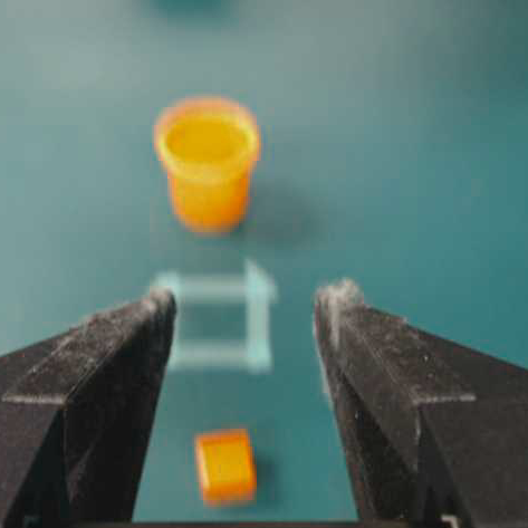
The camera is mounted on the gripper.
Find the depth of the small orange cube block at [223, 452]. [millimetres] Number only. 354
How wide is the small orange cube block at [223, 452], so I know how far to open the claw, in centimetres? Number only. 2.7
